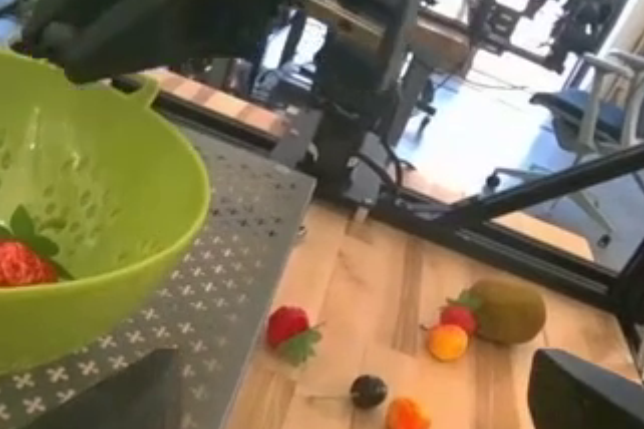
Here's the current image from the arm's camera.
A mislabeled point sits on the orange-yellow berry-sized fruit at (446, 337) although it was supposed to mark the strawberry at (293, 337). Is the mistake an offset to the left or right?

right

In the camera image, which side of the orange-yellow berry-sized fruit at (446, 337), left or right, is the one farther from the gripper?

right

